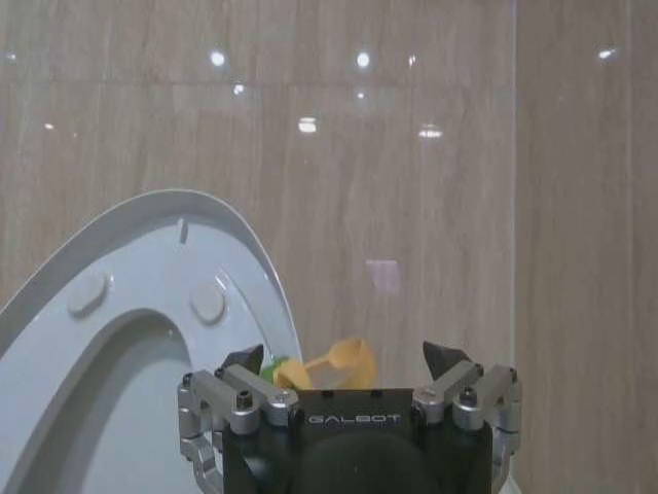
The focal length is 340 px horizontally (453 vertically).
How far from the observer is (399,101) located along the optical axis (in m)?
0.603

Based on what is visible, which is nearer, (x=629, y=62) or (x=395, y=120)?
(x=629, y=62)

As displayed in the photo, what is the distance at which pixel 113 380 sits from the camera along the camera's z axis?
0.335 meters

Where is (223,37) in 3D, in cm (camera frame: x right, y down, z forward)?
(-20.8, -30.6, 62.7)

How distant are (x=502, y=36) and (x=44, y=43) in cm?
88.6

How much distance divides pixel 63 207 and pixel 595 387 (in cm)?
89.3

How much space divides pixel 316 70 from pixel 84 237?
0.424 meters

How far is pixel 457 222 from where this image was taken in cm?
59.3

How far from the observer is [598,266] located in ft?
1.254

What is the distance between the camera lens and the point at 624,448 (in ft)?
1.117

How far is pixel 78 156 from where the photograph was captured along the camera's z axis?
64.4 cm

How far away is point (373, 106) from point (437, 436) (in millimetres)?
545

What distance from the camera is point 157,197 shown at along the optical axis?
1.190ft

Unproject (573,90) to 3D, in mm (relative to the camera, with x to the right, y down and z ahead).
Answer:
(320, -163, 439)

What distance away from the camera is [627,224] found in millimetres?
345

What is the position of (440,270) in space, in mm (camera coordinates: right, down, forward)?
(192, 23, 594)

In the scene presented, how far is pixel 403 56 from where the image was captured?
0.604 meters

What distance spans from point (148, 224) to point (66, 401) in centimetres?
14.8

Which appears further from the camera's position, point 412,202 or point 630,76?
point 412,202

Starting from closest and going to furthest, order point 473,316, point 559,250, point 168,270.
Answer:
point 168,270, point 559,250, point 473,316

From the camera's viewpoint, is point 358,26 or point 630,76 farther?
point 358,26

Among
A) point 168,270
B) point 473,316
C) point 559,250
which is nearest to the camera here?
point 168,270

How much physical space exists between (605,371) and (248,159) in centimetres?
57.4
